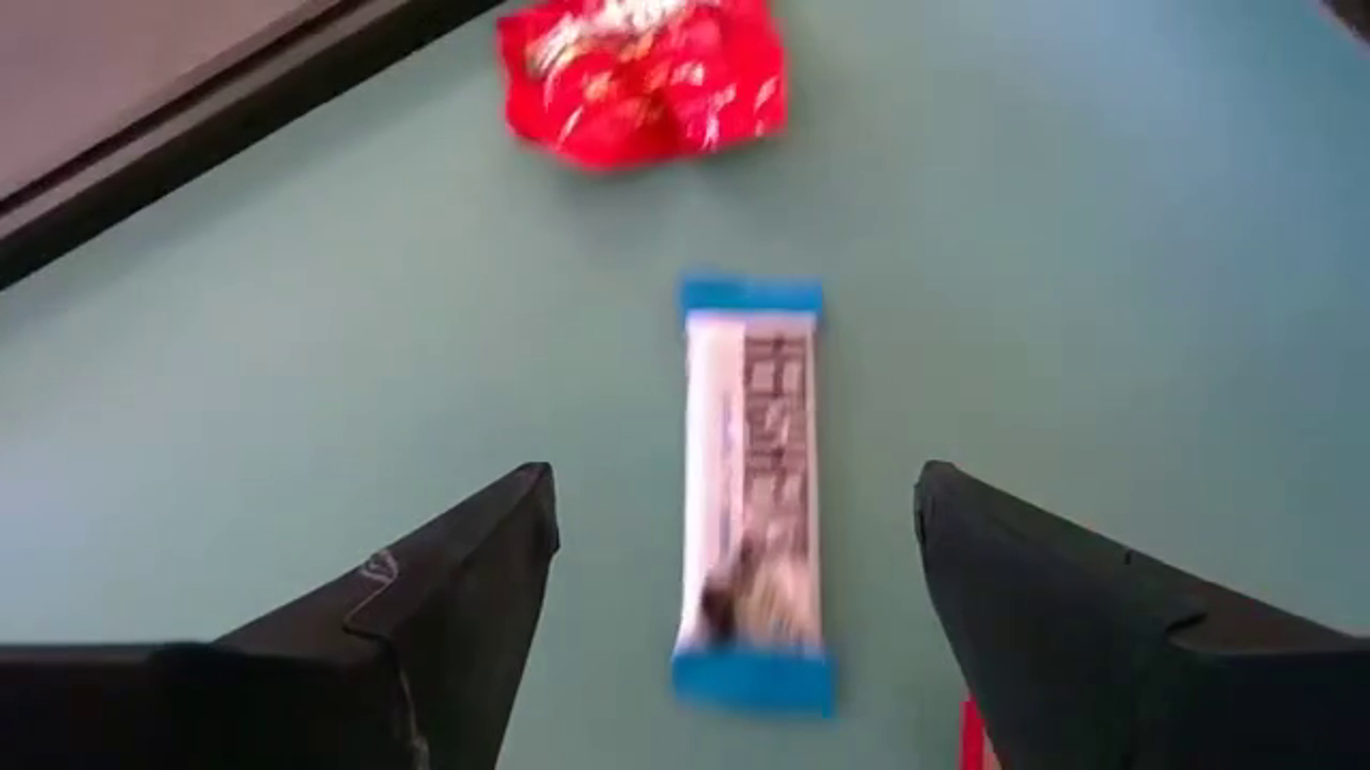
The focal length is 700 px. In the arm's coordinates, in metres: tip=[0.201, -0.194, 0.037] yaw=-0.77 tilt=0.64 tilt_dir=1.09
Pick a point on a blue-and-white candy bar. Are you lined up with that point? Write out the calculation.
Blue-and-white candy bar: pixel (754, 488)
Spot straight below the gripper: (775, 523)
Gap right in the picture ≈ -0.004 m
Gap up in the picture ≈ 0.009 m
Picture right, in the arm's axes = (cos(yaw), sin(yaw)) = (cos(-0.77), sin(-0.77)) = (0.718, -0.696)
Picture up, in the arm's axes = (-sin(yaw), cos(yaw)) = (0.696, 0.718)
Move = gap right · picture right + gap up · picture up = -0.004 · (0.718, -0.696) + 0.009 · (0.696, 0.718) = (0.003, 0.009) m
Target = tip + move = (0.201, -0.194) + (0.003, 0.009) = (0.204, -0.185) m
Distance to move = √(0.003² + 0.009²) = 0.009 m
Lined up (within 0.02 m)? 0.009 < 0.02, so yes
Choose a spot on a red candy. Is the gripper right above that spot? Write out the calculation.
Red candy: pixel (638, 75)
Spot straight below the gripper: (775, 523)
Gap right in the picture ≈ -0.030 m
Gap up in the picture ≈ 0.114 m
Picture right, in the arm's axes = (cos(yaw), sin(yaw)) = (cos(-0.77), sin(-0.77)) = (0.718, -0.696)
Picture up, in the arm's axes = (-sin(yaw), cos(yaw)) = (0.696, 0.718)
Move = gap right · picture right + gap up · picture up = -0.030 · (0.718, -0.696) + 0.114 · (0.696, 0.718) = (0.058, 0.103) m
Target = tip + move = (0.201, -0.194) + (0.058, 0.103) = (0.259, -0.091) m
Distance to move = √(0.058² + 0.103²) = 0.118 m
Lined up (within 0.02 m)? 0.118 ≥ 0.02, so no
